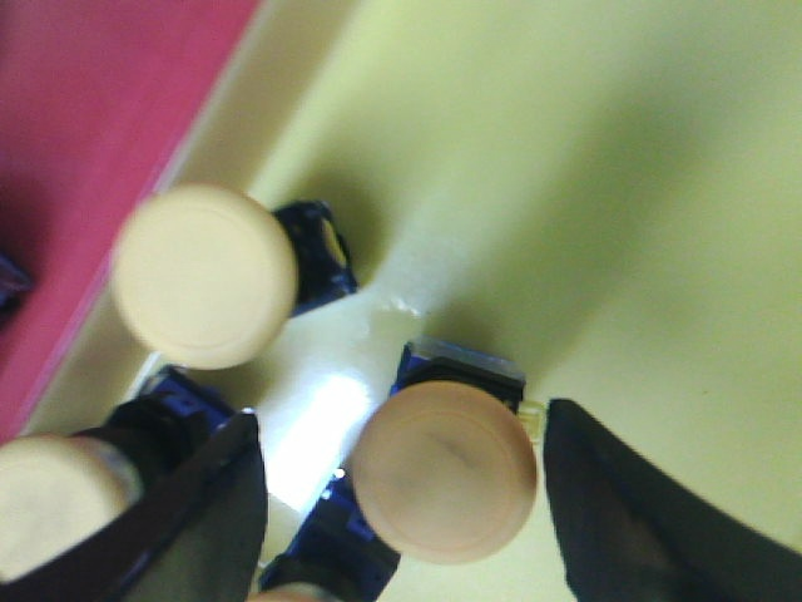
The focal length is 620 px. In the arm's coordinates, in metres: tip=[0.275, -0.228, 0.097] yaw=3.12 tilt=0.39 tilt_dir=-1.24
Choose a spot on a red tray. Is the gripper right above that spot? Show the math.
Red tray: pixel (107, 80)
Spot straight below the gripper: (416, 448)
Gap right in the image ≈ -0.109 m
Gap up in the image ≈ 0.102 m
Image right, in the arm's axes = (cos(yaw), sin(yaw)) = (cos(3.12), sin(3.12)) = (-1.000, 0.022)
Image up, in the arm's axes = (-sin(yaw), cos(yaw)) = (-0.022, -1.000)
Move = gap right × image right + gap up × image up = -0.109 × (-1.000, 0.022) + 0.102 × (-0.022, -1.000) = (0.107, -0.104) m
Goal = tip + move = (0.275, -0.228) + (0.107, -0.104) = (0.382, -0.332) m
Length of the move = √(0.107² + (-0.104)²) = 0.149 m
Lined up (within 0.02 m)? 0.149 ≥ 0.02, so no
